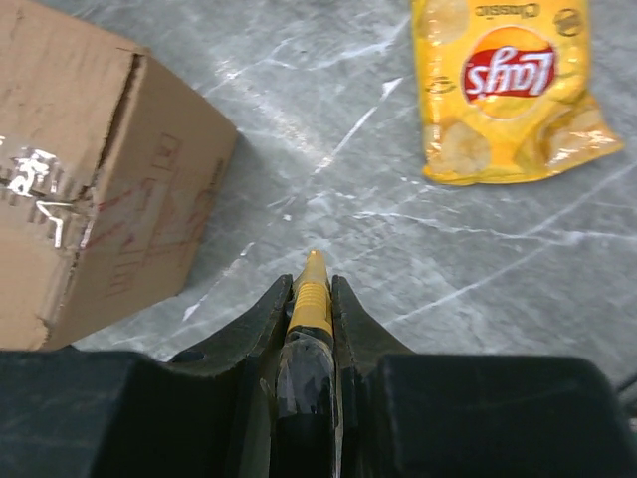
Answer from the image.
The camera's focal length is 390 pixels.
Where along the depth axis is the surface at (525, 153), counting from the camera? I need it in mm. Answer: 356 mm
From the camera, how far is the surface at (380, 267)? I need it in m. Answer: 0.391 m
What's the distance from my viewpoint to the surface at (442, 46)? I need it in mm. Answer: 343 mm
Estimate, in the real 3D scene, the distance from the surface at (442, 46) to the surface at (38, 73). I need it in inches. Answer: 11.9 in
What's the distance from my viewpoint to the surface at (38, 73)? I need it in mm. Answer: 205 mm
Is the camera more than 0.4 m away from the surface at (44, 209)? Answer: No
